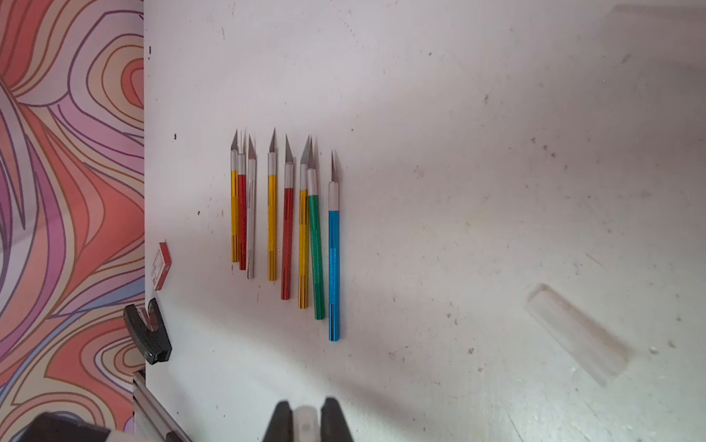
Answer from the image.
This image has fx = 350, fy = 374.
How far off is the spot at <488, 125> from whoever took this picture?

202 mm

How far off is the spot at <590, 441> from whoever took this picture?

174 mm

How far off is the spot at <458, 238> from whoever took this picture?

214 mm

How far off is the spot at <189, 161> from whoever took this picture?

468 mm

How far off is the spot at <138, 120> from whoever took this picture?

650 mm

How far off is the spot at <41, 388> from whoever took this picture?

541 mm

